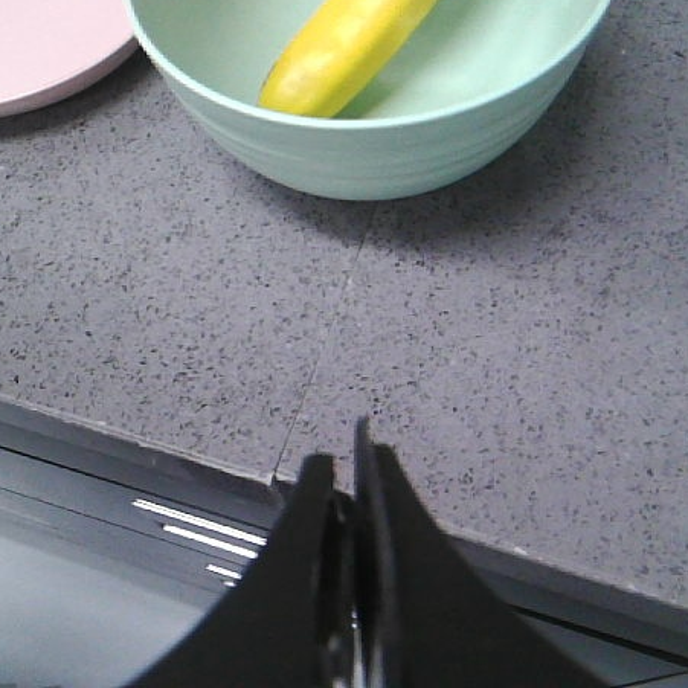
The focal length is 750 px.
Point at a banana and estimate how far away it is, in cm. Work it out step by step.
Pixel: (357, 34)
Edges: (327, 0), (394, 55)
Span in the image = √((394 - 327)² + (55 - 0)²) = 87 px
True span ≈ 3.9 cm
Depth = focal length · true span / span in the image = 750 · 3.9 / 87 = 33.6 cm
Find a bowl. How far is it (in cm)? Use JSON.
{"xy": [372, 125], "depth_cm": 25.0}
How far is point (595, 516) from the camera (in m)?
0.278
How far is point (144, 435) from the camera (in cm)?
30.5
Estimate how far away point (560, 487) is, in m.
0.284
